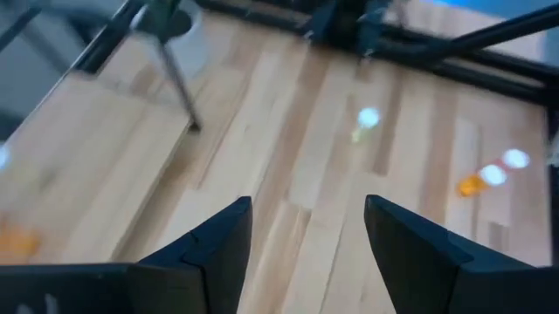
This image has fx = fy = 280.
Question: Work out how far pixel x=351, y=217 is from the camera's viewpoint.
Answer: It's about 386 mm away.

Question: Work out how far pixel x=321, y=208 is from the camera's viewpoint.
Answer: It's about 390 mm away.

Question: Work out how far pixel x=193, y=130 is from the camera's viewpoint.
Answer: It's about 429 mm away.

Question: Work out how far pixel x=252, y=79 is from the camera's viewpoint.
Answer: It's about 472 mm away.

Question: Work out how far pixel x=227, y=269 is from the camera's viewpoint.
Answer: It's about 74 mm away.

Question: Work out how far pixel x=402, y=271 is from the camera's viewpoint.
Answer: It's about 80 mm away.

